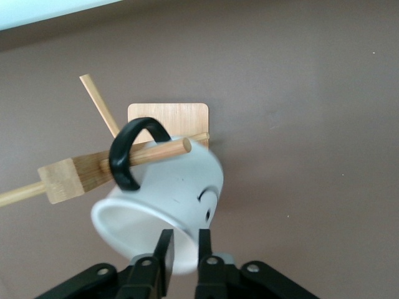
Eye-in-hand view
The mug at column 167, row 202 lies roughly 3 cm from the fingertips.
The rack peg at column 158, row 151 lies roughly 7 cm from the fingertips.
